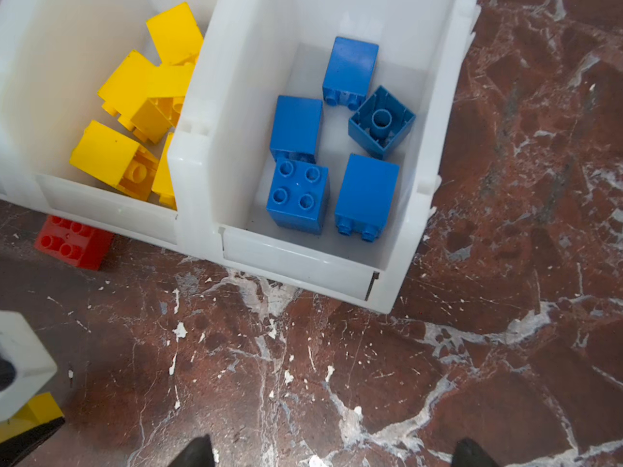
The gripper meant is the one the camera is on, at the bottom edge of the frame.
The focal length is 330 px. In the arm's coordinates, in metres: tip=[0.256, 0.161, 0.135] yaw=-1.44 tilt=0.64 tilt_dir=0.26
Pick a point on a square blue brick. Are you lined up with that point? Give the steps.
Square blue brick: pixel (299, 190)
Spot straight below the gripper: (343, 379)
Error right in the image: about -0.022 m
Error up in the image: about 0.108 m
Image right, in the arm's axes = (cos(yaw), sin(yaw)) = (cos(-1.44), sin(-1.44)) = (0.130, -0.991)
Image up, in the arm's axes = (-sin(yaw), cos(yaw)) = (0.991, 0.130)
Move = error right * image right + error up * image up = -0.022 * (0.130, -0.991) + 0.108 * (0.991, 0.130) = (0.104, 0.036) m
New position = tip + move = (0.256, 0.161) + (0.104, 0.036) = (0.360, 0.197) m
Distance to move = sqrt(0.104^2 + 0.036^2) = 0.110 m
Lined up (within 0.02 m)? 0.110 >= 0.02, so no
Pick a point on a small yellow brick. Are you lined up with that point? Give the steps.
Small yellow brick: pixel (109, 156)
Spot straight below the gripper: (343, 379)
Error right in the image: about -0.149 m
Error up in the image: about 0.136 m
Image right, in the arm's axes = (cos(yaw), sin(yaw)) = (cos(-1.44), sin(-1.44)) = (0.130, -0.991)
Image up, in the arm's axes = (-sin(yaw), cos(yaw)) = (0.991, 0.130)
Move = error right * image right + error up * image up = -0.149 * (0.130, -0.991) + 0.136 * (0.991, 0.130) = (0.115, 0.165) m
New position = tip + move = (0.256, 0.161) + (0.115, 0.165) = (0.371, 0.326) m
Distance to move = sqrt(0.115^2 + 0.165^2) = 0.201 m
Lined up (within 0.02 m)? 0.201 >= 0.02, so no
